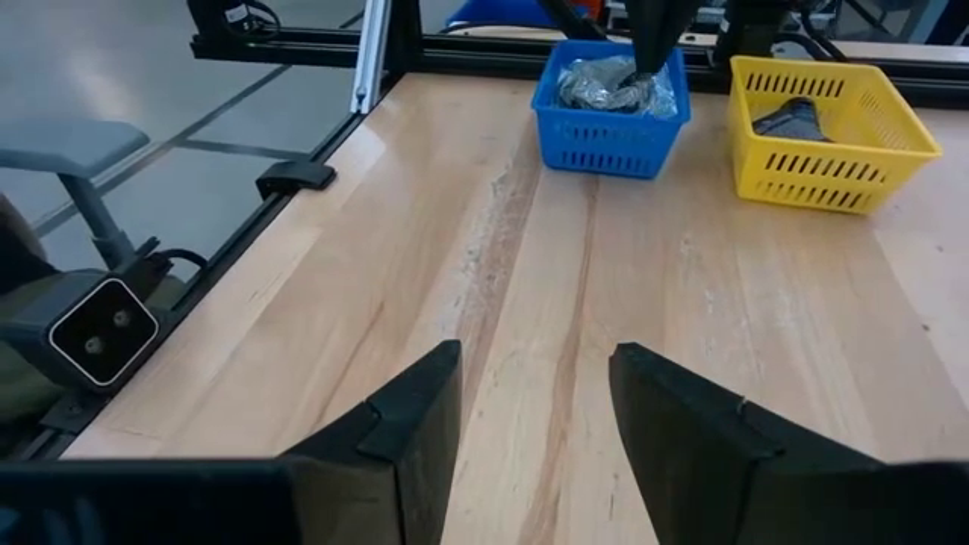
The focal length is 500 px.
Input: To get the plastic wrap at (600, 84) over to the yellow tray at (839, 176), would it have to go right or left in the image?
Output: right
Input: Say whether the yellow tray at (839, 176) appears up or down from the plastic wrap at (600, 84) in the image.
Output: down
